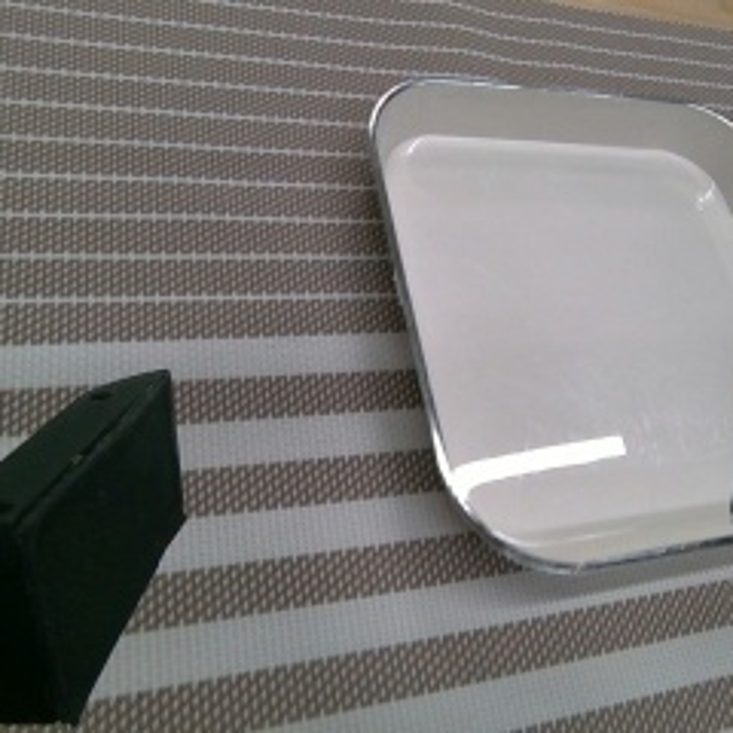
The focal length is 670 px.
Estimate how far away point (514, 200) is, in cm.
21.8
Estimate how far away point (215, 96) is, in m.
0.201
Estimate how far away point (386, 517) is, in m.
0.163
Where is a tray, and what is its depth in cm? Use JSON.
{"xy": [609, 306], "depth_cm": 21.1}
